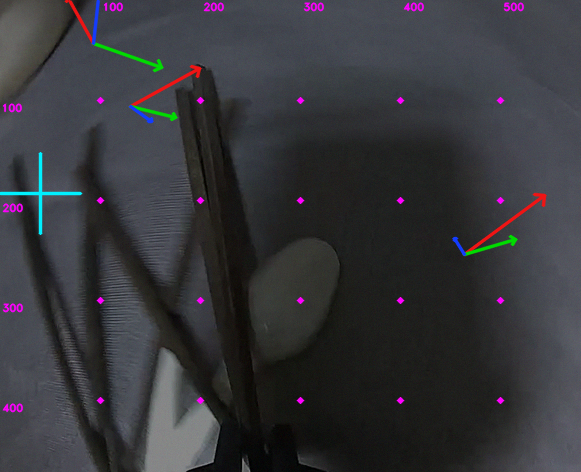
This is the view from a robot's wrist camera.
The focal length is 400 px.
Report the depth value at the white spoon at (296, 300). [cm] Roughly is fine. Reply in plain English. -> Roughly 12 cm.
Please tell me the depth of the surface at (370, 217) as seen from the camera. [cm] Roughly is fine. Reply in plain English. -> Depth: 13 cm.
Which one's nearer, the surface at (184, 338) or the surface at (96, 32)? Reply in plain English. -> Closer: the surface at (184, 338)
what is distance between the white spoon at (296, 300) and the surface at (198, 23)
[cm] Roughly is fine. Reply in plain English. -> Straight line: 16 cm.
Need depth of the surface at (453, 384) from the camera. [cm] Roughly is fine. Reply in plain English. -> Looks like 11 cm.
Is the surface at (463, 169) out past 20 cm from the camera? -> no
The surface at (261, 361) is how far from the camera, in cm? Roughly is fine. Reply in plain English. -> It's 13 cm away.
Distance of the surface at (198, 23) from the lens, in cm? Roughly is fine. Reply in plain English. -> About 20 cm from the camera.
